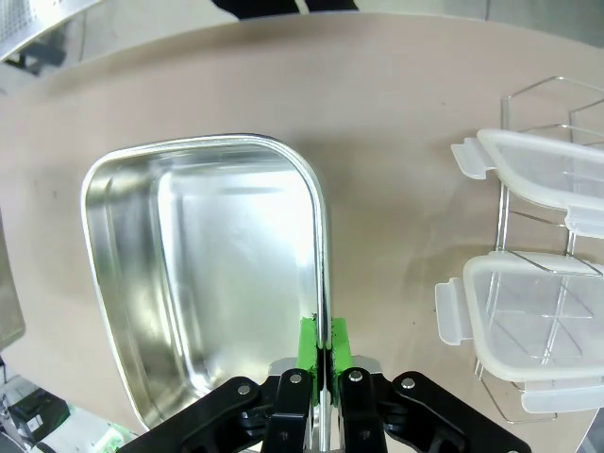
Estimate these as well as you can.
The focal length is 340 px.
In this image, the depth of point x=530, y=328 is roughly 310 mm.
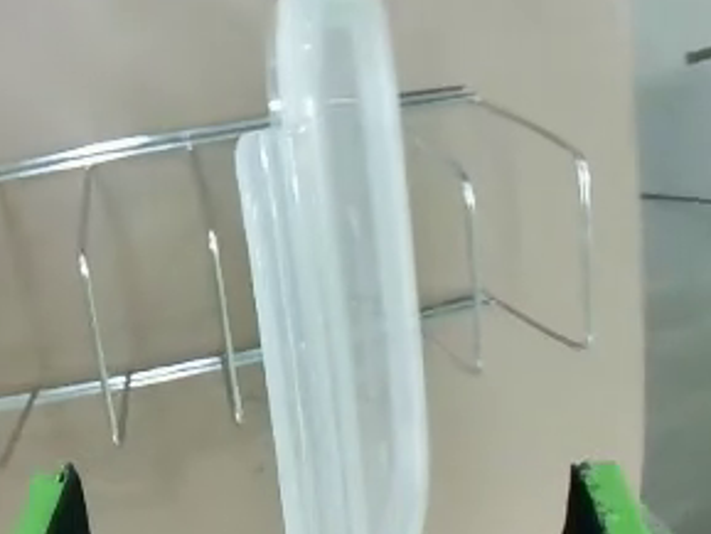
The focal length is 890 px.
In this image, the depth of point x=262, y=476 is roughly 368 mm.
